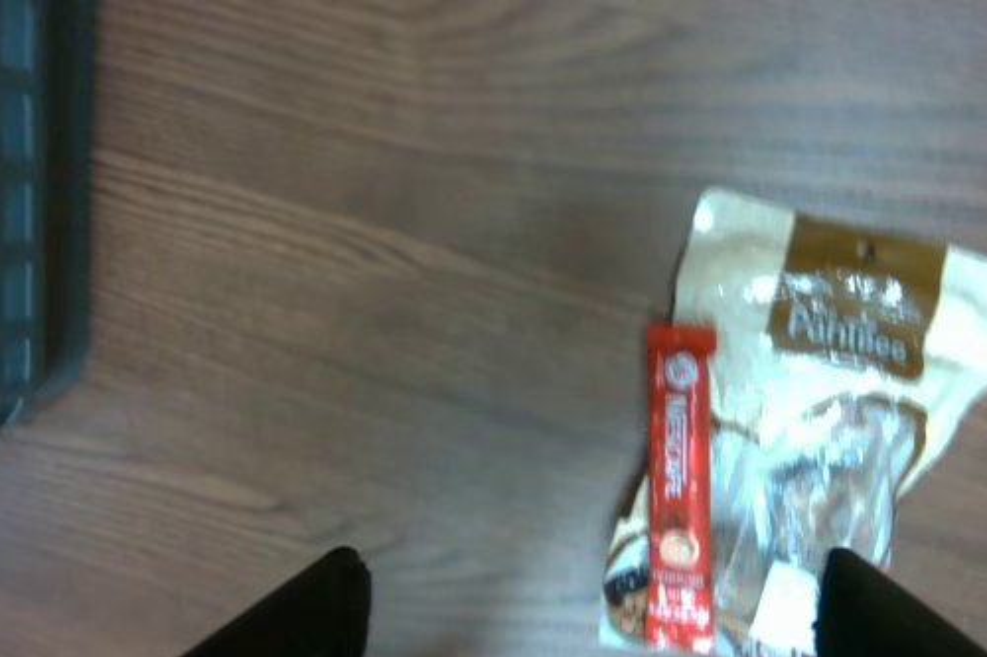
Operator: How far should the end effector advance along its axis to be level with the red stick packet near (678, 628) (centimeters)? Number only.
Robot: 14.9
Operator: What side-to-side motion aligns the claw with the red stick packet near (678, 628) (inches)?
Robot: 1.7 to the right
